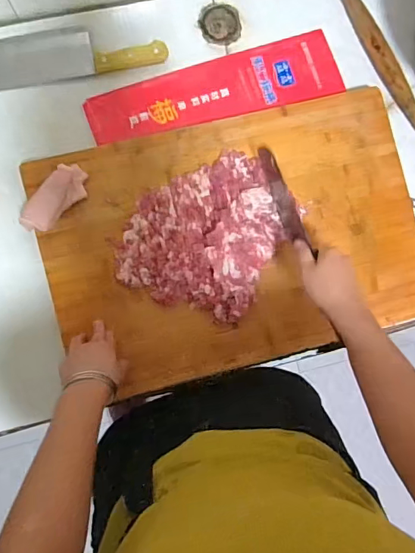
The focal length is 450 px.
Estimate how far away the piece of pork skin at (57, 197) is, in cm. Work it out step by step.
Edges: (82, 169), (27, 229)
True size ≈ 11.7 cm
Size in pixels = √((82 − 27)² + (229 − 169)²) = 81 px
Depth = focal length × true size / size in pixels = 450 × 11.7 / 81 = 65.0 cm
